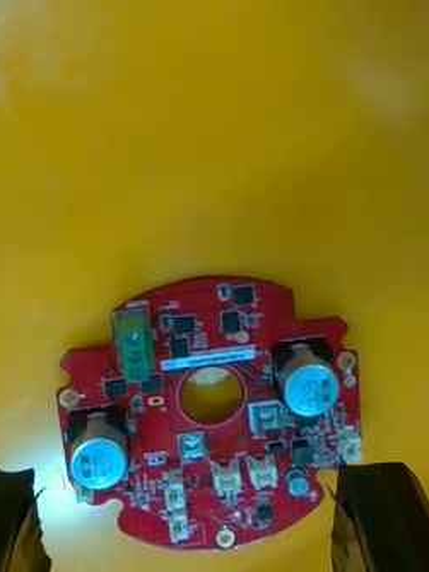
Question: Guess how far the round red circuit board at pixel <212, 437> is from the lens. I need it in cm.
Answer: ~21.6cm

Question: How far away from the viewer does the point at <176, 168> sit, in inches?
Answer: ~7.2in

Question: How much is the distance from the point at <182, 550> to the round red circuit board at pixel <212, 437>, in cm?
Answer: ~5.9cm

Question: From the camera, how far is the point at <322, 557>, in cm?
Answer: ~26.2cm

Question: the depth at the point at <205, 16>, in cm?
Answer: ~16.3cm

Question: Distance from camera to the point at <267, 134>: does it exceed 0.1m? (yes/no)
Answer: yes

